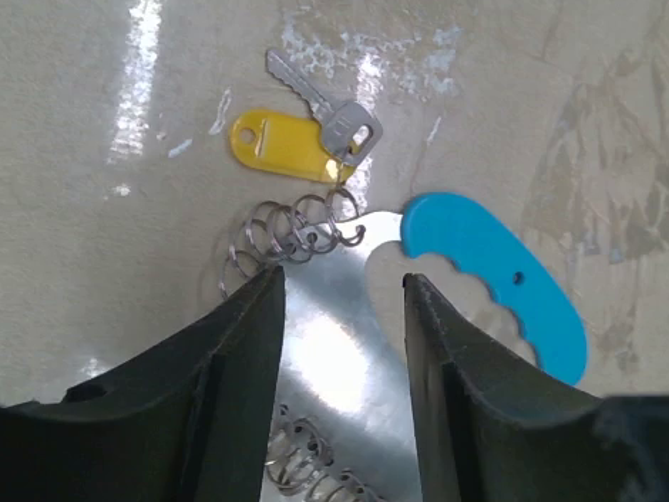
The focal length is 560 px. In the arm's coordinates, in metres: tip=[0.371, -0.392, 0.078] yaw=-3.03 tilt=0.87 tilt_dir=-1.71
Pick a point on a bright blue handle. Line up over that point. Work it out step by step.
Bright blue handle: pixel (447, 225)
Going straight down, the gripper lands at: (300, 253)
Gap right in the image ≈ 0.060 m
Gap up in the image ≈ 0.009 m
Image right, in the arm's axes = (cos(yaw), sin(yaw)) = (cos(-3.03), sin(-3.03)) = (-0.994, -0.111)
Image up, in the arm's axes = (-sin(yaw), cos(yaw)) = (0.111, -0.994)
Move = gap right × image right + gap up × image up = 0.060 × (-0.994, -0.111) + 0.009 × (0.111, -0.994) = (-0.059, -0.016) m
New position = tip + move = (0.371, -0.392) + (-0.059, -0.016) = (0.312, -0.408) m
Length of the move = √((-0.059)² + (-0.016)²) = 0.061 m
Lined up already (within 0.02 m)? 0.061 ≥ 0.02, so no
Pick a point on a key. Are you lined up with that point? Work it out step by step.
Key: pixel (343, 121)
Going straight down, the gripper lands at: (300, 253)
Gap right in the image ≈ 0.017 m
Gap up in the image ≈ 0.049 m
Image right, in the arm's axes = (cos(yaw), sin(yaw)) = (cos(-3.03), sin(-3.03)) = (-0.994, -0.111)
Image up, in the arm's axes = (-sin(yaw), cos(yaw)) = (0.111, -0.994)
Move = gap right × image right + gap up × image up = 0.017 × (-0.994, -0.111) + 0.049 × (0.111, -0.994) = (-0.011, -0.051) m
New position = tip + move = (0.371, -0.392) + (-0.011, -0.051) = (0.360, -0.443) m
Length of the move = √((-0.011)² + (-0.051)²) = 0.052 m
Lined up (within 0.02 m)? 0.052 ≥ 0.02, so no
